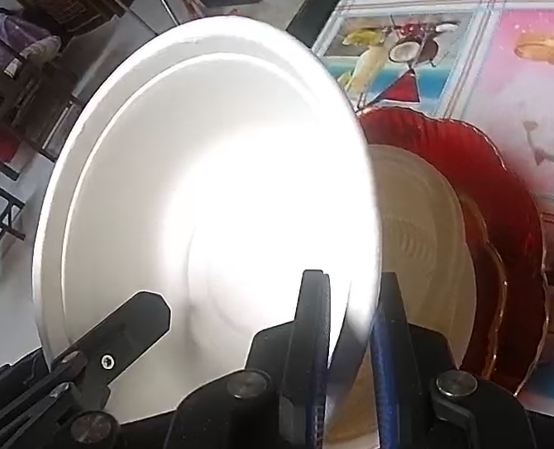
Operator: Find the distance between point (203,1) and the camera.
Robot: 2.393 meters from the camera.
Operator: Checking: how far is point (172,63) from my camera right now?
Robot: About 0.173 meters.
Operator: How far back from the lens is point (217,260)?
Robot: Roughly 0.202 meters.
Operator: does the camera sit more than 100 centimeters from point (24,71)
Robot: Yes
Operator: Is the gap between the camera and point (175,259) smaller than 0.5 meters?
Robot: Yes
